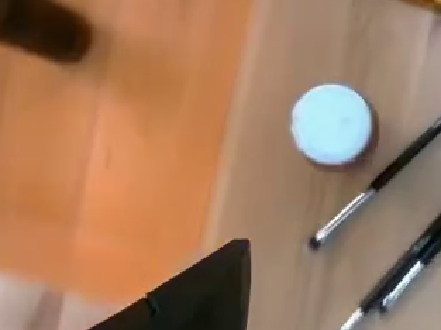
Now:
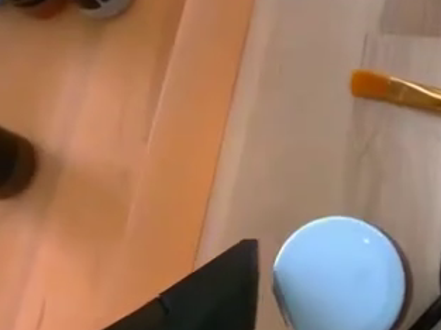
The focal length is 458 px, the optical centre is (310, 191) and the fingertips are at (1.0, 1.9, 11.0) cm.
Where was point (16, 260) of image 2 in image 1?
[83, 114]
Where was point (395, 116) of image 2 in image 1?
[385, 6]
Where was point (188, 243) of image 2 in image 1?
[221, 105]
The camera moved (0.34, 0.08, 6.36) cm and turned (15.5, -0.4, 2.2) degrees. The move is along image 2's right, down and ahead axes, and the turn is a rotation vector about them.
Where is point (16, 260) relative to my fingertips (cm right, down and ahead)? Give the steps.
In image 1: (83, 114)
Lens distortion: small
With the camera's turn undone = (83, 114) rotated by (-15.5, 0.4, -2.2) degrees = (88, 247)
Parallax in x = 88 - 16 = 72 px
Pixels from centre = 88 - 310 = -222 px
Depth = (focal length * move right - pixels from centre * move ahead) / parallax = (458 * 0.34 - (-222) * 6.36) / 72 = (155.72 - (-1411.92)) / 72 = 1567.64 / 72 = 21.8 cm
Right of the camera ≈ -14.2 cm
Down from the camera ≈ 3.3 cm
From the fingertips = (right, down, depth) - fingertips = (-14.2, 3.3, 21.8) - (1.0, 1.9, 11.0) = (-15.2, 1.4, 10.8) cm
Is that point where the fingertips would close? no
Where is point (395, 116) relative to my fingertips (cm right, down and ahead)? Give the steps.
In image 1: (385, 6)
Lens distortion: small
With the camera's turn undone = (385, 6) rotated by (-15.5, 0.4, -2.2) degrees = (379, 136)
Parallax in y = 136 - 116 = 20 px
Pixels from centre = 136 - 191 = -55 px
Depth = (focal length * move down - pixels from centre * move ahead) / parallax = (458 * 0.08 - (-55) * 6.36) / 20 = (36.64 - (-349.8)) / 20 = 386.44 / 20 = 19.3 cm
Right of the camera = (x - centre x) * depth / focal length = (395 - 310) * 19.3 / 458 = 3.6 cm
Down from the camera = (y - centre y) * depth / focal length = (116 - 191) * 19.3 / 458 = -3.2 cm
From the fingertips = (right, down, depth) - fingertips = (3.6, -3.2, 19.3) - (1.0, 1.9, 11.0) = (2.6, -5.1, 8.3) cm
Is that point where the fingertips would close? no
